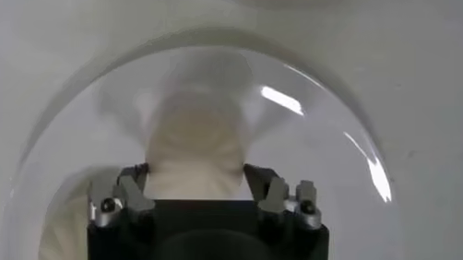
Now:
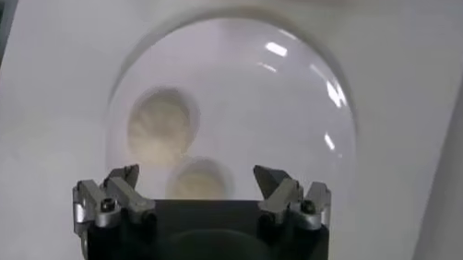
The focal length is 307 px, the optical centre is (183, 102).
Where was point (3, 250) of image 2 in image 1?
out of view
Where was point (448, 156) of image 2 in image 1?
out of view
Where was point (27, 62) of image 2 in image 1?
out of view
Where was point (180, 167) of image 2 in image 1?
out of view
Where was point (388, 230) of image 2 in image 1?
out of view
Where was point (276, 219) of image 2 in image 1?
on the gripper
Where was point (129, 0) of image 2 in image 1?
[28, 39]
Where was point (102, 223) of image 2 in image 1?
on the gripper
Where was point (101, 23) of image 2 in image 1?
out of view
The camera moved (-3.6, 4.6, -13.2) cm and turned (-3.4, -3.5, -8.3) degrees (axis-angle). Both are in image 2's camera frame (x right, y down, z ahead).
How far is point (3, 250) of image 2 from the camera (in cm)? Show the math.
Same point in image 1: out of view, so can't triangulate
Depth by eye ≈ 38.6 cm
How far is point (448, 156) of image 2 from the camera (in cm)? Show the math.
Same point in image 1: out of view, so can't triangulate
Depth by eye ≈ 40.5 cm
